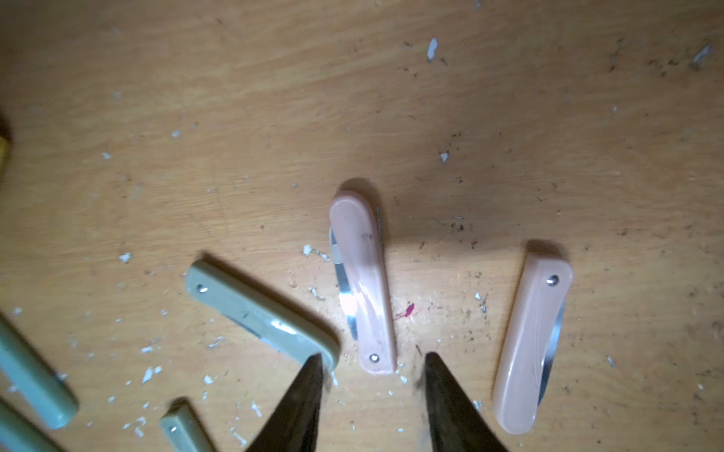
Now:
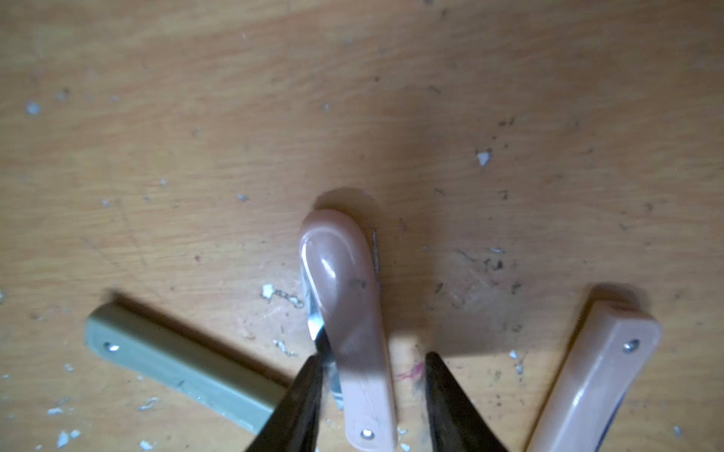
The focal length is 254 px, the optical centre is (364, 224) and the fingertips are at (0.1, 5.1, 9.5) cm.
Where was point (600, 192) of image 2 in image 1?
[520, 176]
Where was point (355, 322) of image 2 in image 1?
[365, 265]
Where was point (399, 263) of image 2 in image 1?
[394, 228]
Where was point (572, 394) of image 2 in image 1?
[519, 322]
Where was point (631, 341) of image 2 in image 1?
[551, 276]
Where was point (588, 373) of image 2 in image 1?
[526, 303]
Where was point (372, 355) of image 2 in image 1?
[377, 292]
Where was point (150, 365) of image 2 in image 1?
[226, 301]
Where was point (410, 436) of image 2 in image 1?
[407, 369]
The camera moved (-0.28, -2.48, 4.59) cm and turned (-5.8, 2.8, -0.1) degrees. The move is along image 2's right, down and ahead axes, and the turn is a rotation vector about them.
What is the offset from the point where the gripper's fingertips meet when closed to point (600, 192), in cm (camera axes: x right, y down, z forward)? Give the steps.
In image 1: (520, 176)
Lens distortion: small
Without the rotation = (520, 176) rotated by (5.8, -2.8, 0.1) degrees = (507, 151)
Parallax in x = 507 − 600 = -93 px
Pixels from centre = 507 − 364 = 143 px
Depth = (focal length × move right − pixels from centre × move ahead) / parallax = (254 × (-0.28) − 143 × 4.59) / (-93) = (-71.12 − 656.37) / (-93) = -727.49 / (-93) = 7.8 cm
Right of the camera = (x − centre x) × depth / focal length = (600 − 364) × 7.8 / 254 = 7.2 cm
Down from the camera = (y − centre y) × depth / focal length = (192 − 224) × 7.8 / 254 = -1.0 cm
Offset = (right, down, depth) − fingertips = (7.2, -1.0, 7.8) − (0.1, 5.1, 9.5) = (7.1, -6.1, -1.7) cm
Between the fingers? no
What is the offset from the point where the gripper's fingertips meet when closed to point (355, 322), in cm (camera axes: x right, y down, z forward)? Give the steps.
In image 1: (365, 265)
Lens distortion: small
Without the rotation = (365, 265) rotated by (5.8, -2.8, 0.1) degrees = (353, 239)
Parallax in y = 239 − 322 = -83 px
Pixels from centre = 239 − 224 = 15 px
Depth = (focal length × move down − pixels from centre × move ahead) / parallax = (254 × (-2.48) − 15 × 4.59) / (-83) = (-629.92 − 68.85) / (-83) = -698.77 / (-83) = 8.4 cm
Right of the camera ≈ -0.3 cm
Down from the camera ≈ 3.0 cm
Offset = (right, down, depth) − fingertips = (-0.3, 3.0, 8.4) − (0.1, 5.1, 9.5) = (-0.4, -2.1, -1.1) cm
Between the fingers? no
